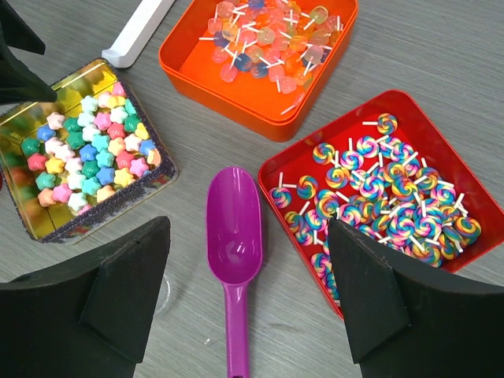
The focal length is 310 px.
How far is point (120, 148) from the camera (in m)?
0.382
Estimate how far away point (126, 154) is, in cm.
38.1
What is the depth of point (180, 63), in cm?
41.2
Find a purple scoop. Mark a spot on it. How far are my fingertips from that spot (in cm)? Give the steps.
Where the fingertips would meet: pixel (247, 226), depth ~ 14.9 cm
Purple scoop: pixel (234, 228), depth ~ 33.8 cm
Ahead = object depth - fingertip depth = 33.8 - 14.9 = 18.9 cm
Right of the fingertips ~ -1.8 cm
Down from the fingertips ~ 2.6 cm
Straight-line distance = sqrt(ahead**2 + right**2 + down**2) = sqrt(18.9**2 + (-1.8)**2 + 2.6**2) = 19.2 cm
